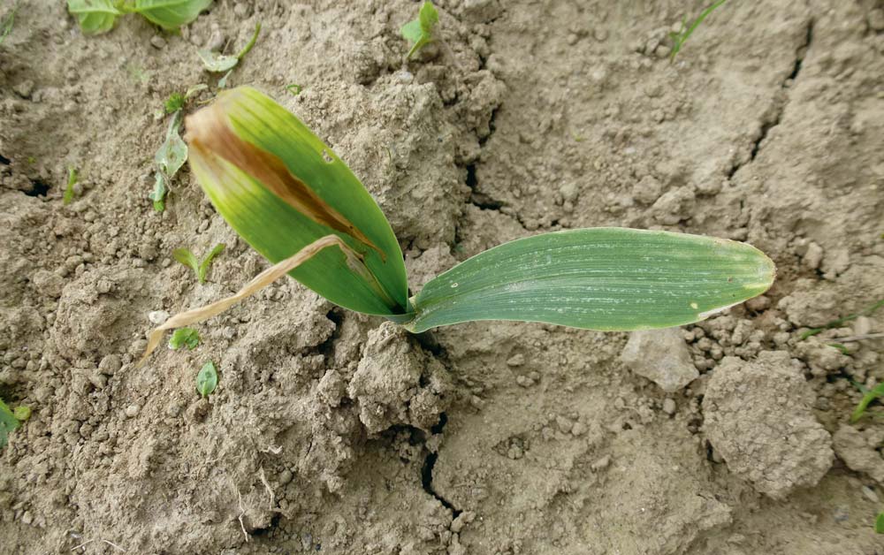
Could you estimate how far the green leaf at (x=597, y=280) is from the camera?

127 mm

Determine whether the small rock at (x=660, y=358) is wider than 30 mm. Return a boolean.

false

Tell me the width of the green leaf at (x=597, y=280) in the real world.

21 mm

